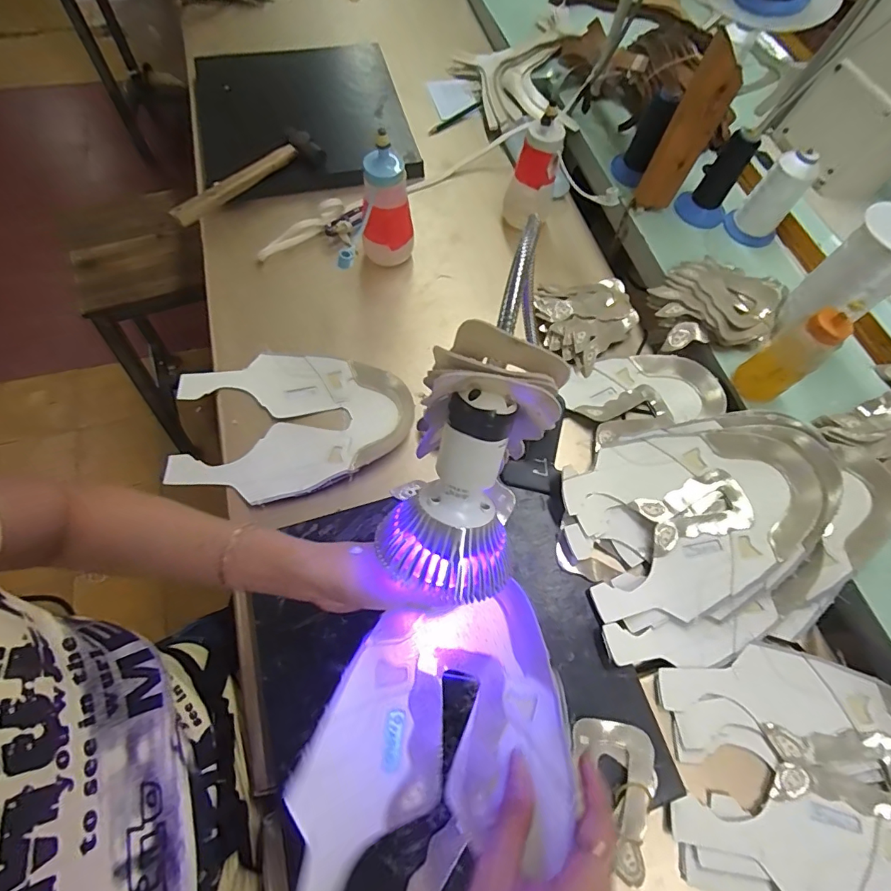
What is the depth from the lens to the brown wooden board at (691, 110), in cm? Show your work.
Edges: (731, 42), (644, 209)
True size across the line of sight ≈ 23.4 cm
Apparent size = √((731 − 644)² + (209 − 42)²) = 188 px
Focal length ≈ 470 px
Depth = focal length × true size / apparent size = 470 × 23.4 / 188 = 58.5 cm
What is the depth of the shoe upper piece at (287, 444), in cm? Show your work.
Edges: (176, 396), (414, 411)
True size across the line of sight ≈ 25.9 cm
Apparent size = √((414 − 176)² + (411 − 396)²) = 238 px
Depth = focal length × true size / apparent size = 470 × 25.9 / 238 = 51.1 cm
